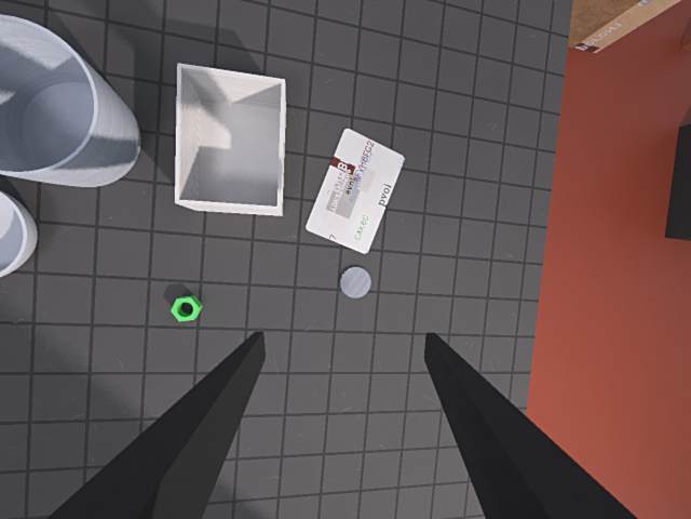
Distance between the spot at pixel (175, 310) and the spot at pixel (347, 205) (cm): 14.7 centimeters
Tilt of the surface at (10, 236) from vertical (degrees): 90 degrees
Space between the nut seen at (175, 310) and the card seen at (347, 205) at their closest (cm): 9.6 centimeters
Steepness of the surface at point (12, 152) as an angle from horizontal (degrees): 85 degrees
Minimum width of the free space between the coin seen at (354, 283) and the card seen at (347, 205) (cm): 1.2 centimeters
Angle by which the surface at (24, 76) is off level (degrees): 85 degrees
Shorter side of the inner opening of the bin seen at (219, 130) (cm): 5.7 centimeters
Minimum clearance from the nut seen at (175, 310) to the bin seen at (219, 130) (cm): 6.2 centimeters
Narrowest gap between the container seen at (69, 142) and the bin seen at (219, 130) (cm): 3.3 centimeters
